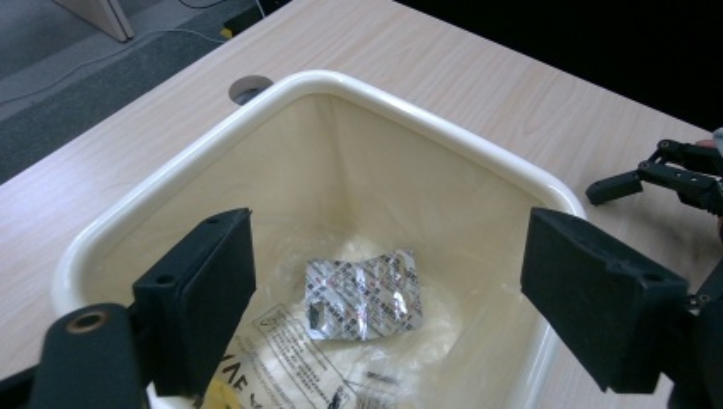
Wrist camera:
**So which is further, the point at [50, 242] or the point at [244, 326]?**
the point at [50, 242]

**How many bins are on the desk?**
Just one

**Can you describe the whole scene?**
An open cream bin sits on a light wood-grain desk, holding a patterned silver packet and some clear and printed plastic packaging. Black gripper jaws reach in from the left and right, and another black mechanical part rests near the right edge. A grey carpeted floor with a thin cable is visible at the top left.

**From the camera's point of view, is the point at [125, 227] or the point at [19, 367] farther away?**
The point at [19, 367] is more distant.

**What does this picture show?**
It shows a cream-coloured bin on a wooden-looking desk, with a shiny silver packet and other wrappers inside, seen between the black jaws of a gripper.

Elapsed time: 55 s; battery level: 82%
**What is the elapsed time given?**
The elapsed time is 55 s.

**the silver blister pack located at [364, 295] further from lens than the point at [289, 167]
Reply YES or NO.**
YES

